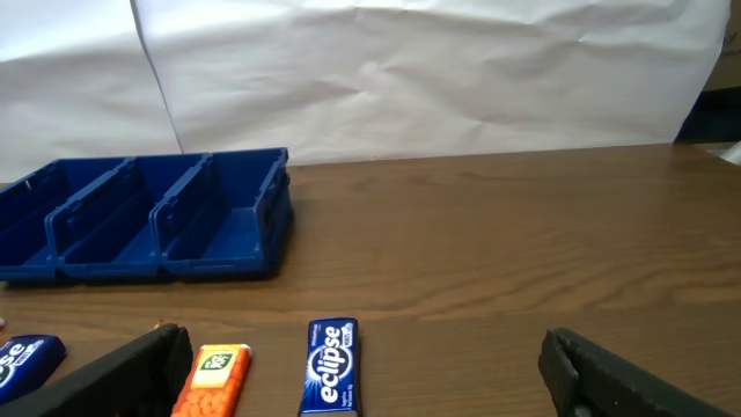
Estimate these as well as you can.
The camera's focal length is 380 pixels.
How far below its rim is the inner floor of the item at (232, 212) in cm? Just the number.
7.9
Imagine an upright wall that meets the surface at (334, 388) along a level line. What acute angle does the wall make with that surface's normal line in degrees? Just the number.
4
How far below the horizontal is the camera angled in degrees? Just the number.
30
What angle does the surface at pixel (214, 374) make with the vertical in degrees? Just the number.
89
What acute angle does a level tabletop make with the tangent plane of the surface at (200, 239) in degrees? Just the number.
87
